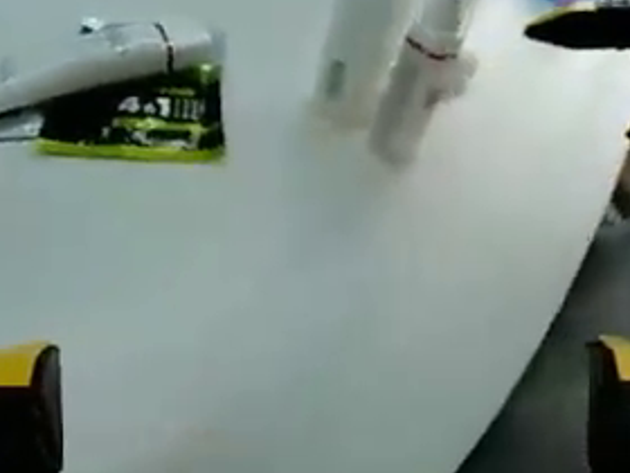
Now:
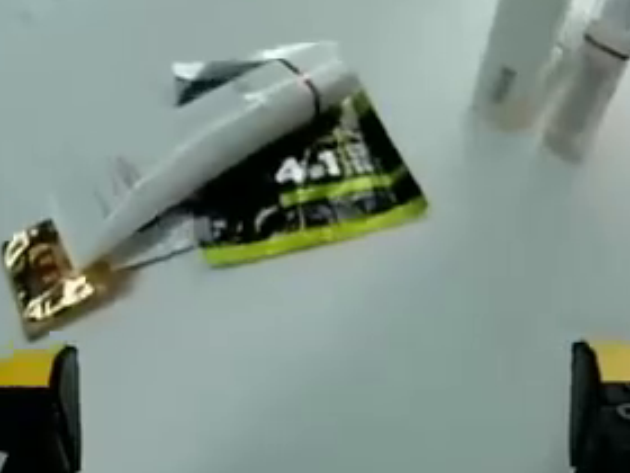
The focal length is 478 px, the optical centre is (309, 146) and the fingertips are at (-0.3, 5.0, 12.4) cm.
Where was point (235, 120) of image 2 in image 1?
[96, 56]
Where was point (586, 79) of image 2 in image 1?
[402, 77]
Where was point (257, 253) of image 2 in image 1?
[75, 152]
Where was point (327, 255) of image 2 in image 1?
[126, 168]
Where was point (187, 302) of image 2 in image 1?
[14, 173]
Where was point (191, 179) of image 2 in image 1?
[46, 89]
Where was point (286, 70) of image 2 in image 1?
[155, 32]
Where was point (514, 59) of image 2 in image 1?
[344, 53]
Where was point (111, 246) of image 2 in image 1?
out of view
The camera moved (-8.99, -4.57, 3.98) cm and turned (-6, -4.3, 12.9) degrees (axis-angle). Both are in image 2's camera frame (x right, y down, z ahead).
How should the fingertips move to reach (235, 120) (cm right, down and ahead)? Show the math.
Same point in image 1: (96, 56)
Lens distortion: too large to triangulate
Estimated depth ≈ 24.6 cm
Right of the camera = (x − centre x) × depth / focal length = (235 − 309) × 24.6 / 478 = -3.8 cm
Down from the camera = (y − centre y) × depth / focal length = (120 − 146) × 24.6 / 478 = -1.3 cm
Offset = (right, down, depth) − fingertips = (-3.8, -1.3, 24.6) − (-0.3, 5.0, 12.4) = (-3.5, -6.3, 12.2) cm
Between the fingers? no
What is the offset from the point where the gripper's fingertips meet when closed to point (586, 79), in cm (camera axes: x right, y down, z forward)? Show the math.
Same point in image 1: (402, 77)
Lens distortion: too large to triangulate
Estimated depth ≈ 22.6 cm
Right of the camera ≈ 15.0 cm
Down from the camera ≈ -3.6 cm
Offset = (right, down, depth) − fingertips = (15.0, -3.6, 22.6) − (-0.3, 5.0, 12.4) = (15.3, -8.6, 10.2) cm
Between the fingers? no
